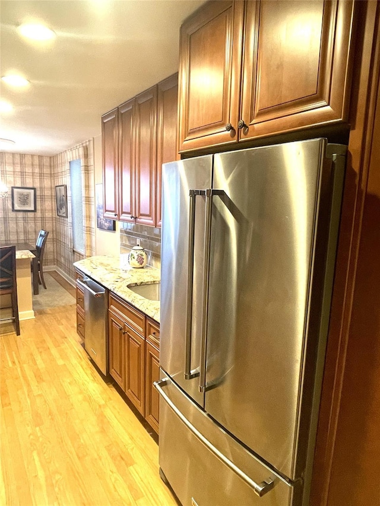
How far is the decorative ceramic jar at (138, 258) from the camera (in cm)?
295.1
